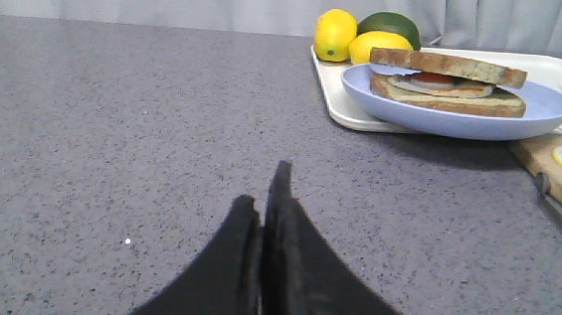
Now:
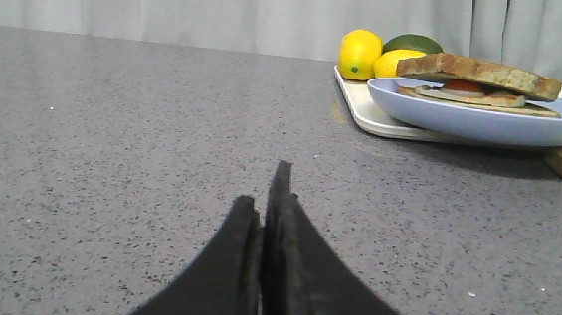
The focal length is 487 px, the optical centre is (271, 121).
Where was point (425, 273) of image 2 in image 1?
[389, 285]
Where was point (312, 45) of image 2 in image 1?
[289, 21]
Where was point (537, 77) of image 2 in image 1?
[503, 68]
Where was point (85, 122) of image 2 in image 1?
[65, 132]
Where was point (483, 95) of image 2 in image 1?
[452, 87]
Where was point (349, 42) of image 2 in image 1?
[325, 23]
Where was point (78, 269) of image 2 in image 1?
[69, 306]
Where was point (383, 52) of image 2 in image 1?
[358, 33]
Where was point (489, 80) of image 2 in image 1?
[457, 74]
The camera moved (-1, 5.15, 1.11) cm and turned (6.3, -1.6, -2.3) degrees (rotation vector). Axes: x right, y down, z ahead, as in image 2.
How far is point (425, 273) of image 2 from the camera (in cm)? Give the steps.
Same point in image 1: (389, 285)
Lens distortion: small
Corrected for the turn = (389, 285) rotated by (-6.3, 1.6, 2.3) degrees = (401, 354)
Parallax in y = 354 − 273 = 81 px
Pixels from centre = 354 − 121 = 233 px
Depth = (focal length × move down − pixels from centre × move ahead) / parallax = (487 × 5.15 − 233 × 1.11) / 81 = (2508.05 − 258.63) / 81 = 2249.42 / 81 = 27.8 cm
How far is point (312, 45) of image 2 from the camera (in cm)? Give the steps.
Same point in image 1: (289, 21)
Lens distortion: small
Corrected for the turn = (289, 21) rotated by (-6.3, 1.6, 2.3) degrees = (305, 77)
Parallax in y = 77 − 45 = 32 px
Pixels from centre = 77 − 121 = -44 px
Depth = (focal length × move down − pixels from centre × move ahead) / parallax = (487 × 5.15 − (-44) × 1.11) / 32 = (2508.05 − (-48.84)) / 32 = 2556.89 / 32 = 79.9 cm
